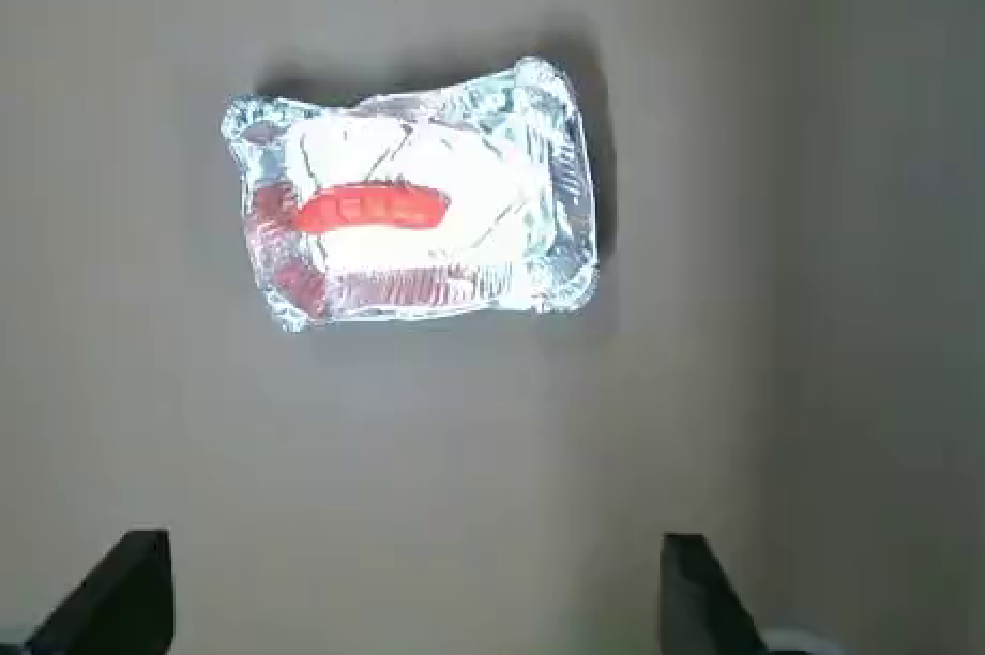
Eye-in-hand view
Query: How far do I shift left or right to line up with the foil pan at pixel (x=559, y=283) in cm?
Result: 6.1 centimeters to the right
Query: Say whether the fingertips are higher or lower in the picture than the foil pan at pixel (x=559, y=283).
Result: lower
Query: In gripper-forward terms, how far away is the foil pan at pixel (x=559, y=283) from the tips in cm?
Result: 37.7 centimeters
